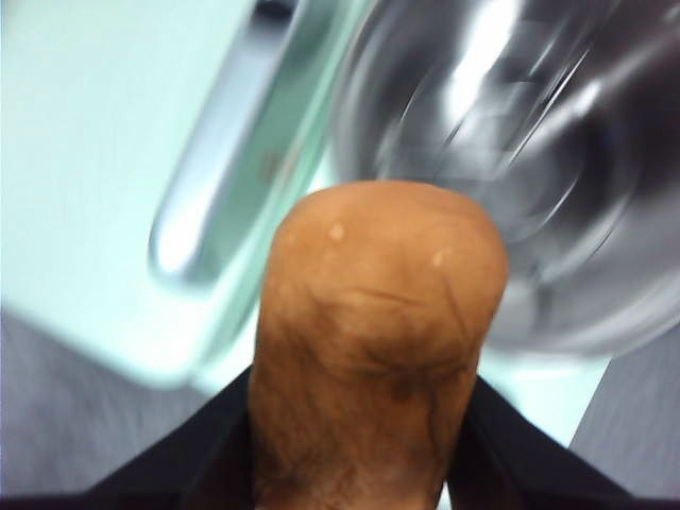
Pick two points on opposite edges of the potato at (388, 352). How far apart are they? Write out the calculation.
True span ≈ 3.9 cm
Endpoints: (257, 335), (477, 364)
Span in the image = √((477 − 257)² + (364 − 335)²) = 222 px
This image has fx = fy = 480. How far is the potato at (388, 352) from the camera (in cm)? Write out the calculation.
Depth = focal length × true span ÷ span in the image = 480 × 3.9 ÷ 222 = 8.4 cm
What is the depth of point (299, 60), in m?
0.209
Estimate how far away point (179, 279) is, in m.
0.208
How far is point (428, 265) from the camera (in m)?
0.078
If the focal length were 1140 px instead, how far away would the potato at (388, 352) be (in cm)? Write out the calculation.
Depth = focal length × true span ÷ span in the image = 1140 × 3.9 ÷ 222 = 20.0 cm
